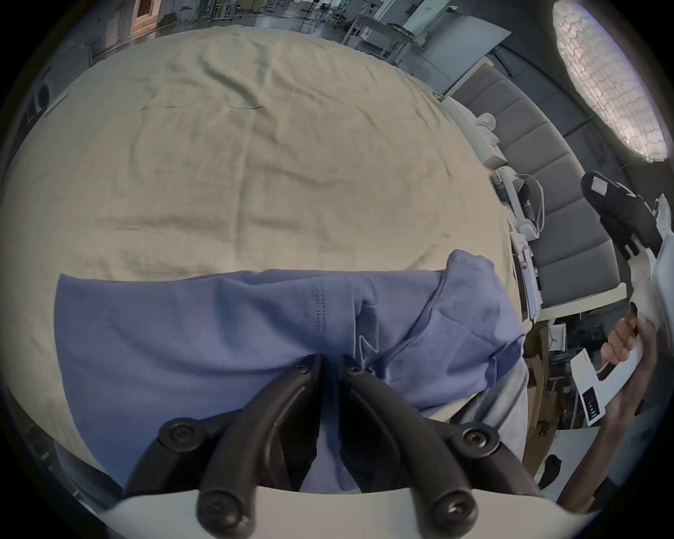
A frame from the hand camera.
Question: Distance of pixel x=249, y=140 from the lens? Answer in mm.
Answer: About 150mm from the camera.

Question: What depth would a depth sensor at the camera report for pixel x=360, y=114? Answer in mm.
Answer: It's 241mm away.

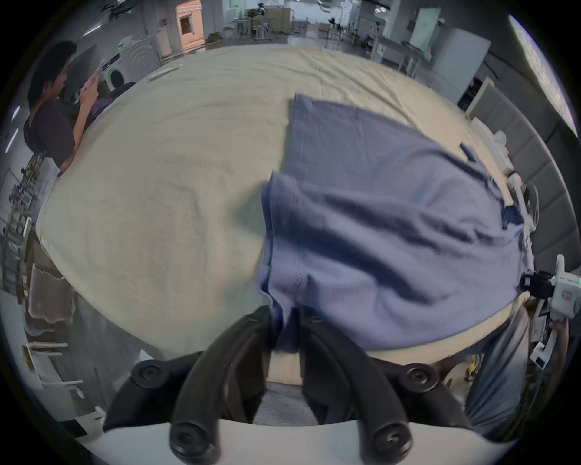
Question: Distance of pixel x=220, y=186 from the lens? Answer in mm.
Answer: About 138mm from the camera.

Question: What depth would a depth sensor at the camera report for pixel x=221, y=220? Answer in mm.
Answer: It's 128mm away.

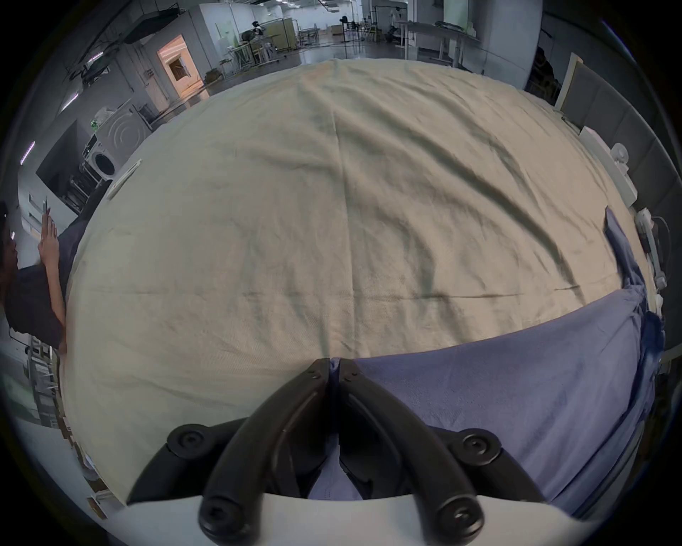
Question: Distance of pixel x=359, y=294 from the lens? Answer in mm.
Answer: About 125mm from the camera.

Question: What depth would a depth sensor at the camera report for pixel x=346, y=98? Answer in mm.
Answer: It's 242mm away.

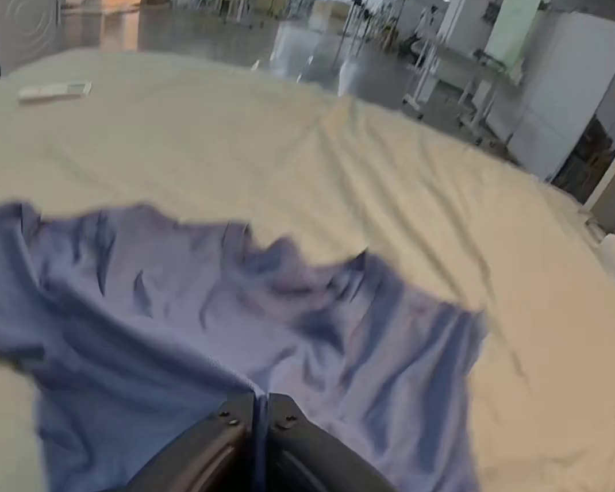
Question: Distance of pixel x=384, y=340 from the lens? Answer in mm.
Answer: About 278mm from the camera.

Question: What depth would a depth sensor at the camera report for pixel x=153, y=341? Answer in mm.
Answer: It's 191mm away.

